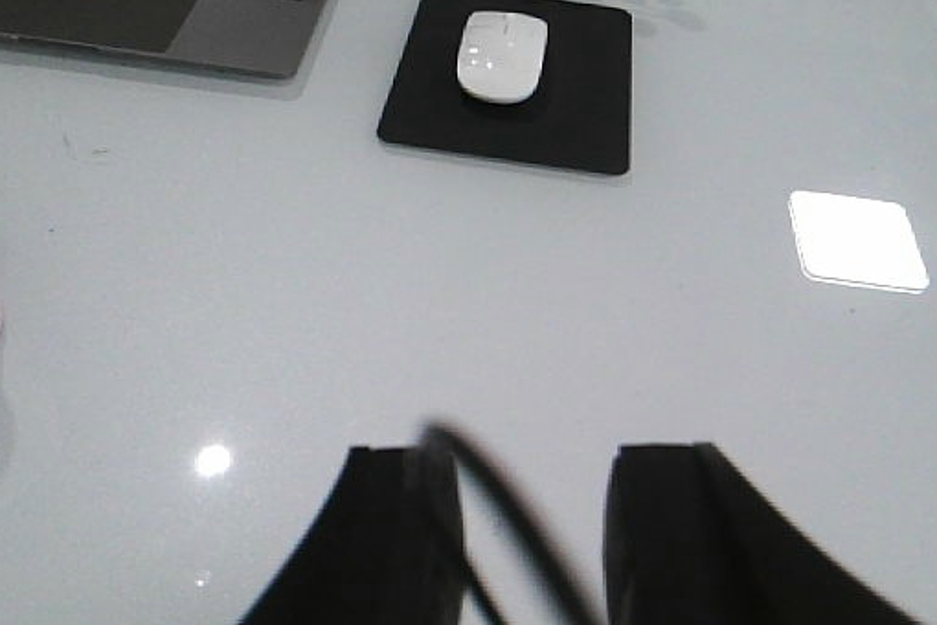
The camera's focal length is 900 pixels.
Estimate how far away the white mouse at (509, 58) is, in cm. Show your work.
Actual size: about 5.5 cm
Endpoints: (460, 50), (540, 63)
Apparent size = sqrt((540 - 460)^2 + (63 - 50)^2) = 81 px
Distance from the camera = focal length * actual size / apparent size = 900 * 5.5 / 81 = 61.1 cm
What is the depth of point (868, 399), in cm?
47.0
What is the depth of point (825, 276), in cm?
53.1
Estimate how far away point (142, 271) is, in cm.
47.7
